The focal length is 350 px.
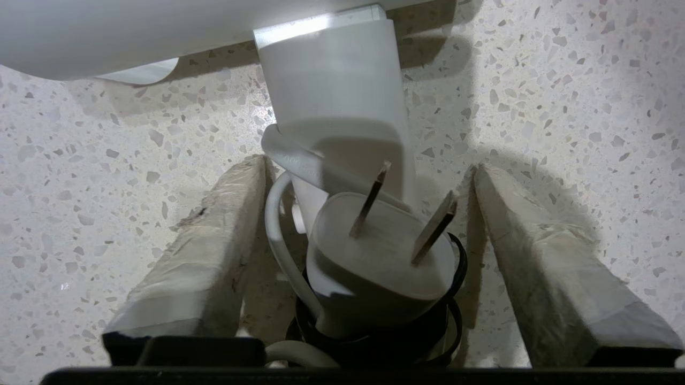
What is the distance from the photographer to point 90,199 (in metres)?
0.131

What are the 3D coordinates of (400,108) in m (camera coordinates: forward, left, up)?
(0.109, -0.018, 0.026)

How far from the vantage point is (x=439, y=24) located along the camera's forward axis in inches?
4.94

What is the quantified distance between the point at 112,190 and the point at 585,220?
18.6cm

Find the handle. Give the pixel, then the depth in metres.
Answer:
[331, 80], 0.101 metres

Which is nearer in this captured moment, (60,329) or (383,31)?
(383,31)

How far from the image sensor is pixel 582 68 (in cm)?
12.9

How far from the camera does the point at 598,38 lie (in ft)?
0.418

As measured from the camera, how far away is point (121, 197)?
13.1 centimetres

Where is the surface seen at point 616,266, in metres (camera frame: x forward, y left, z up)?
(0.141, -0.113, -0.031)

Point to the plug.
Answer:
[374, 251]

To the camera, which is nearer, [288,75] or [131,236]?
[288,75]

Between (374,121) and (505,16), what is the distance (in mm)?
69

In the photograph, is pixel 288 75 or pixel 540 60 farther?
pixel 540 60

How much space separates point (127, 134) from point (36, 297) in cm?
7.5

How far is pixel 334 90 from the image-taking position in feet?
0.334

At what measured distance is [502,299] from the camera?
143 millimetres

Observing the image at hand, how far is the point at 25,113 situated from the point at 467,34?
0.163 meters

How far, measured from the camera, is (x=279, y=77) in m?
0.104
